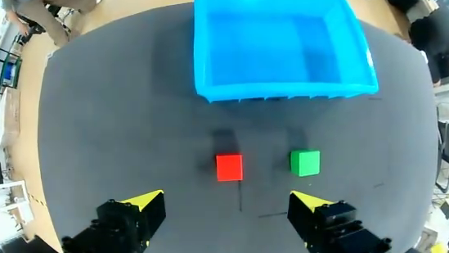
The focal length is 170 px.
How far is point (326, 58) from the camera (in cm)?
22.3
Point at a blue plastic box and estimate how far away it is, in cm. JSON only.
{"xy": [273, 37], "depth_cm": 22.4}
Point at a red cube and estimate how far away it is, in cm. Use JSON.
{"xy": [228, 163], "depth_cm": 19.3}
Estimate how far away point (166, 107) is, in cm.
22.4
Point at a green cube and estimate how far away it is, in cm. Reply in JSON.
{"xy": [304, 160], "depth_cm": 19.2}
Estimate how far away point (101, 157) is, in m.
0.219
